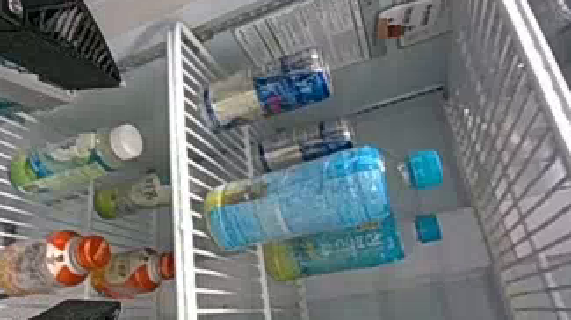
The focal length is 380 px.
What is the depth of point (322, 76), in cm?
35.4
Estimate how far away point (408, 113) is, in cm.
62.1
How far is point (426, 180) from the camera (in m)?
0.31
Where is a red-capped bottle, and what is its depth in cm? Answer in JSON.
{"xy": [46, 264], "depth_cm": 40.6}
